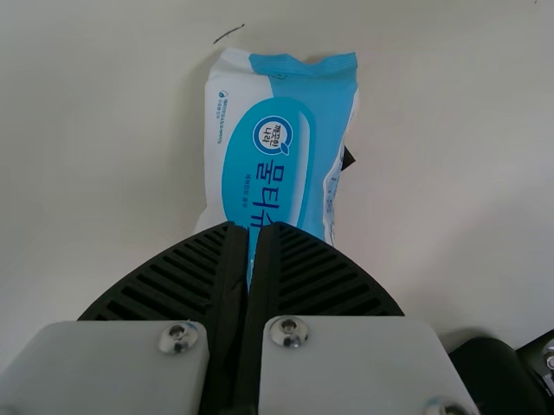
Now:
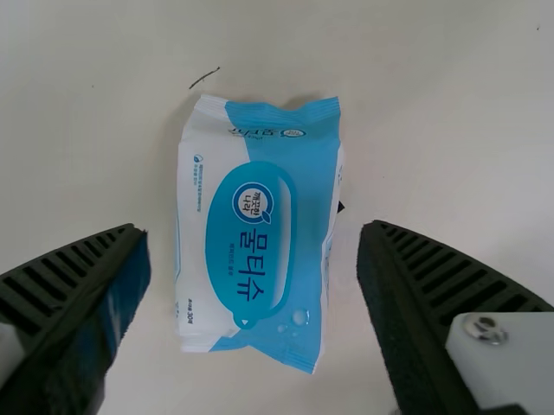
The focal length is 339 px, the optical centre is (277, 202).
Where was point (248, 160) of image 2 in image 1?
[272, 95]
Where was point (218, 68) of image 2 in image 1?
[243, 25]
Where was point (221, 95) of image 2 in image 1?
[245, 49]
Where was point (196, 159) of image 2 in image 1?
[221, 94]
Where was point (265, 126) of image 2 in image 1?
[286, 73]
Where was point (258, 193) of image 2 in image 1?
[278, 125]
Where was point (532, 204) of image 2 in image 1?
[527, 166]
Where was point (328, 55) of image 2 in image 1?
[346, 19]
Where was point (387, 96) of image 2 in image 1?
[398, 59]
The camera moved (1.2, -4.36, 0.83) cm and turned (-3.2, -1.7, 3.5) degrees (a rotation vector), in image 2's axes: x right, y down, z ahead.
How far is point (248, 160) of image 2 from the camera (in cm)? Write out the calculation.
In image 1: (272, 95)
Lens distortion: small
Without the rotation = (272, 95) rotated by (3.2, 1.7, -3.5) degrees = (275, 74)
Shift in y = 74 - 160 = -86 px
Pixels from centre = 74 - 202 = -128 px
Depth = (focal length * move down - pixels from centre * move ahead) / shift = (339 * (-4.36) - (-128) * 0.83) / (-86) = (-1478.04 - (-106.24)) / (-86) = -1371.8 / (-86) = 16.0 cm
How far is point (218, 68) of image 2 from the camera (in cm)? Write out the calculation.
In image 1: (243, 25)
Lens distortion: small
Without the rotation = (243, 25) rotated by (3.2, 1.7, -3.5) degrees = (241, 3)
Shift in y = 3 - 68 = -65 px
Pixels from centre = 3 - 202 = -199 px
Depth = (focal length * move down - pixels from centre * move ahead) / shift = (339 * (-4.36) - (-199) * 0.83) / (-65) = (-1478.04 - (-165.17)) / (-65) = -1312.87 / (-65) = 20.2 cm
